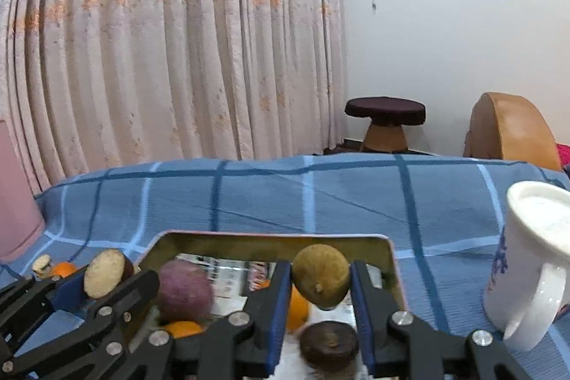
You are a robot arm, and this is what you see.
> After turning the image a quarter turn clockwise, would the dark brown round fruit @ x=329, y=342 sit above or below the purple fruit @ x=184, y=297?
below
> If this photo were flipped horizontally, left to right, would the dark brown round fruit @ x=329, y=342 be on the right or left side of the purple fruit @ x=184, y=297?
left
